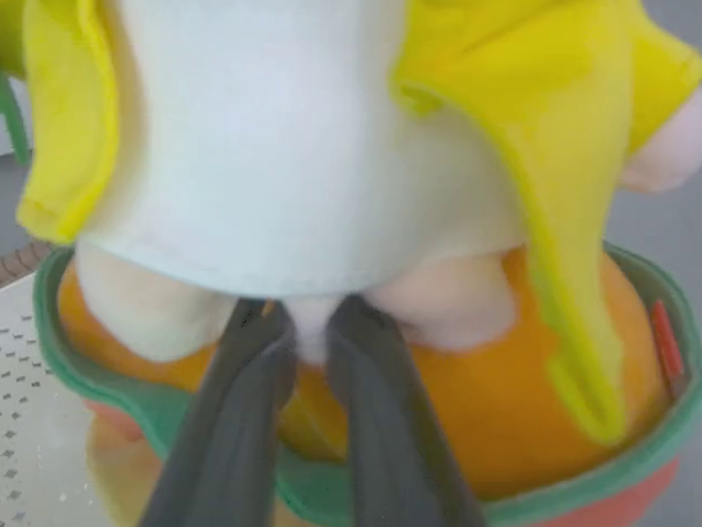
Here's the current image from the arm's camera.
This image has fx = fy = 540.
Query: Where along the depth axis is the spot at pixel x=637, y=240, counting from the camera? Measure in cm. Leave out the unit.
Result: 44.0
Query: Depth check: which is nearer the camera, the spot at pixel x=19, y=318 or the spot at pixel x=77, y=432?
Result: spot at pixel x=19, y=318
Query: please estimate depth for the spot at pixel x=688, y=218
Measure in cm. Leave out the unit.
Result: 45.3
